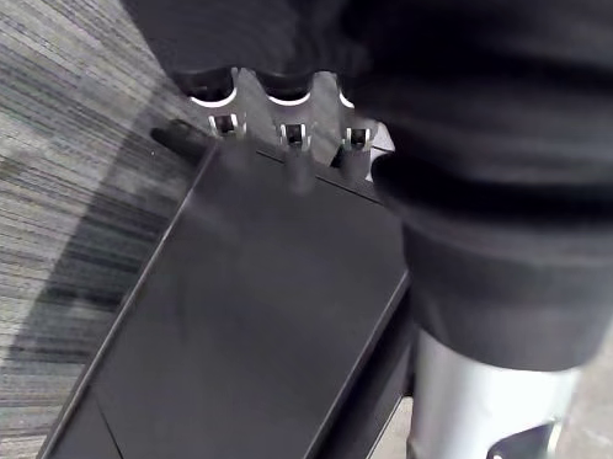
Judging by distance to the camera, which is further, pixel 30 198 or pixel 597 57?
pixel 30 198

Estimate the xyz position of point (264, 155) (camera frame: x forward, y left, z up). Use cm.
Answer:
(40.5, 4.4, 7.9)

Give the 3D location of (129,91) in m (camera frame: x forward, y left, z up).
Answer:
(0.626, 0.277, 0.219)

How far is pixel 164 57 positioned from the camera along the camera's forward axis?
94 mm

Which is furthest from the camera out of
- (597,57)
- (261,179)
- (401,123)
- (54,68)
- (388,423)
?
(54,68)

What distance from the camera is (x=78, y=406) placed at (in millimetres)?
498

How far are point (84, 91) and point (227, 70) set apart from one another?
1.939 ft

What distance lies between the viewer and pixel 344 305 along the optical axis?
0.972ft

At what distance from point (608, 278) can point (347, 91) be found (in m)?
0.064

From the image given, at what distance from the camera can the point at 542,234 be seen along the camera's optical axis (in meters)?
0.058

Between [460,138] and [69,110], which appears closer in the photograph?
[460,138]

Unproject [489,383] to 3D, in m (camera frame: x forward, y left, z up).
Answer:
(0.079, -0.041, -0.034)

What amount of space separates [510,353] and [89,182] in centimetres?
69.8

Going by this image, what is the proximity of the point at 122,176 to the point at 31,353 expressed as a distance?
347 mm

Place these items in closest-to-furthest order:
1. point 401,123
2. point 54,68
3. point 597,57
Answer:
point 597,57, point 401,123, point 54,68

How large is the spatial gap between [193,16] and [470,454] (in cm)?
11.9

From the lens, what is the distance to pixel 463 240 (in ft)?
0.213

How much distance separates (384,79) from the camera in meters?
0.068

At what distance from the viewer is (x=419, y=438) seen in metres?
0.103

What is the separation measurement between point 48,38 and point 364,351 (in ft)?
1.908

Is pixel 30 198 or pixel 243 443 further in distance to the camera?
pixel 30 198

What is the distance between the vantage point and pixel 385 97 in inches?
2.67

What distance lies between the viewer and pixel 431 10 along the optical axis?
0.056 metres
